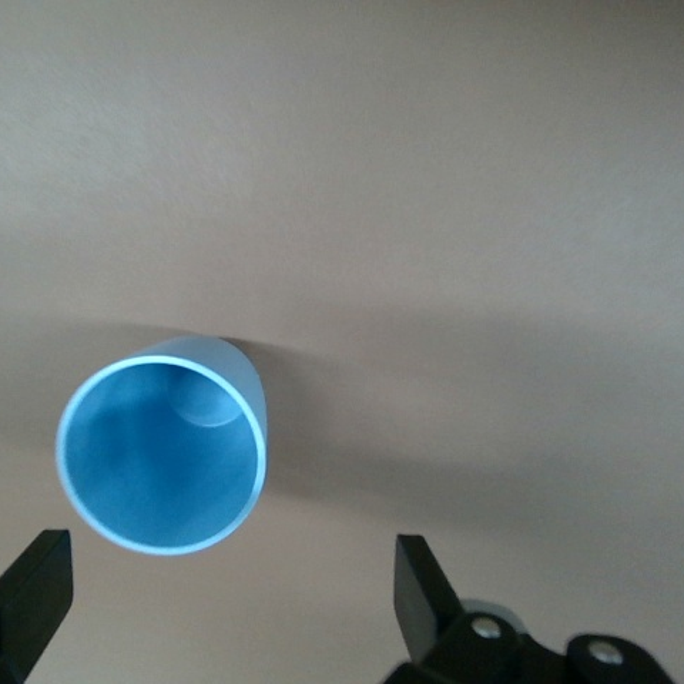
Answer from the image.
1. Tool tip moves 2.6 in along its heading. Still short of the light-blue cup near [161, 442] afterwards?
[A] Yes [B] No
[A] Yes
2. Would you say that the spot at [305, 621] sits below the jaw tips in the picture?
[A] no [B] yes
[B] yes
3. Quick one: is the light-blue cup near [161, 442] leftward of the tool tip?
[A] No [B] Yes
[B] Yes
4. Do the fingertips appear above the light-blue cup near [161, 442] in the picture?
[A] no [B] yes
[A] no
